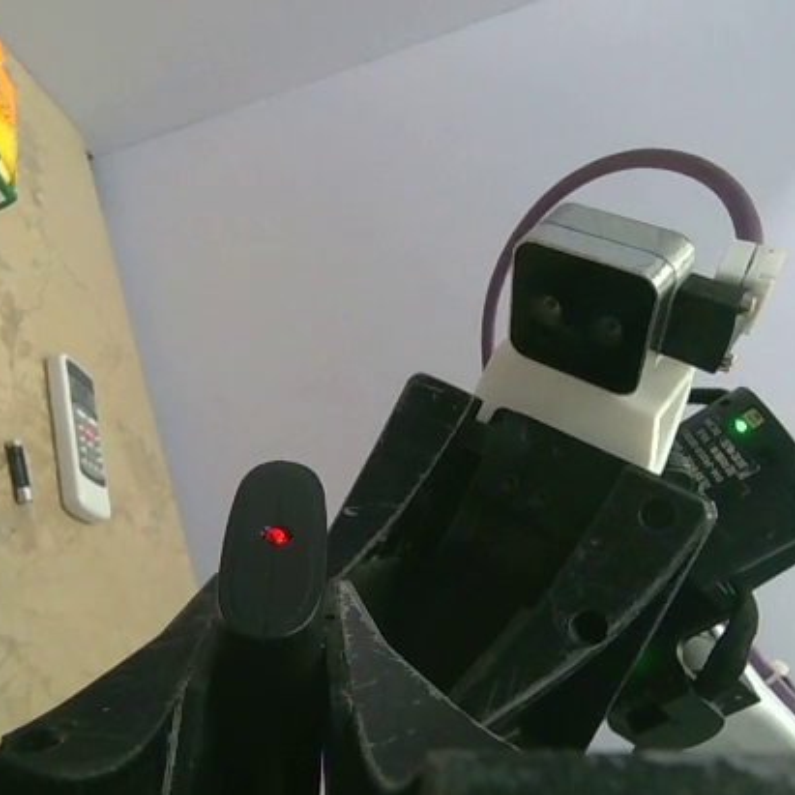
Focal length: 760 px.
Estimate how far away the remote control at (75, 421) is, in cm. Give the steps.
Physical span ≈ 13.3 cm
Endpoints: (67, 357), (88, 520)
Span in the image = √((88 - 67)² + (520 - 357)²) = 164 px
Depth = focal length · physical span / span in the image = 760 · 13.3 / 164 = 61.6 cm
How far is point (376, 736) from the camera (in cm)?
7.5
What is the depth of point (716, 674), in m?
0.295
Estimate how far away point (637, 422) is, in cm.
20.9
